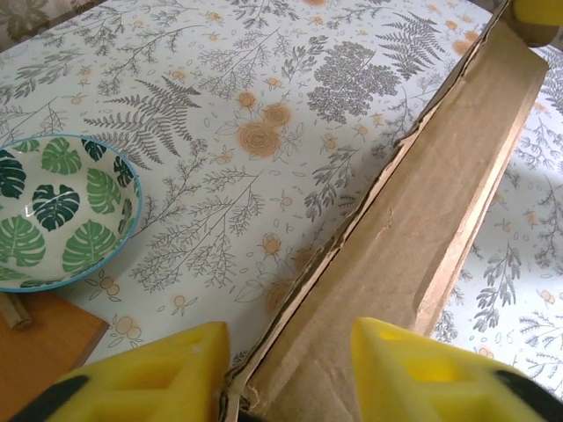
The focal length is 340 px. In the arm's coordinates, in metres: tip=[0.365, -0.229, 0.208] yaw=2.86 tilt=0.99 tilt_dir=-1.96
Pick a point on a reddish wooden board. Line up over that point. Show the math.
Reddish wooden board: at (44, 347)
Going straight down, the gripper lands at: (251, 383)
Error right in the image: about -0.141 m
Error up in the image: about 0.020 m
Image right, in the arm's axes = (cos(yaw), sin(yaw)) = (cos(2.86), sin(2.86)) = (-0.961, 0.278)
Image up, in the arm's axes = (-sin(yaw), cos(yaw)) = (-0.278, -0.961)
Move = error right * image right + error up * image up = -0.141 * (-0.961, 0.278) + 0.020 * (-0.278, -0.961) = (0.130, -0.058) m
Goal = tip + move = (0.365, -0.229) + (0.130, -0.058) = (0.495, -0.287) m
Distance to move = sqrt(0.130^2 + (-0.058)^2) = 0.142 m
Already lined up (within 0.02 m)? 0.142 >= 0.02, so no
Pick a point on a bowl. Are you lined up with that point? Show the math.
Bowl: at (57, 211)
Going straight down, the gripper lands at: (251, 383)
Error right in the image: about -0.165 m
Error up in the image: about 0.124 m
Image right, in the arm's axes = (cos(yaw), sin(yaw)) = (cos(2.86), sin(2.86)) = (-0.961, 0.278)
Image up, in the arm's axes = (-sin(yaw), cos(yaw)) = (-0.278, -0.961)
Move = error right * image right + error up * image up = -0.165 * (-0.961, 0.278) + 0.124 * (-0.278, -0.961) = (0.124, -0.165) m
Goal = tip + move = (0.365, -0.229) + (0.124, -0.165) = (0.489, -0.394) m
Distance to move = sqrt(0.124^2 + (-0.165)^2) = 0.206 m
Lined up (within 0.02 m)? 0.206 >= 0.02, so no
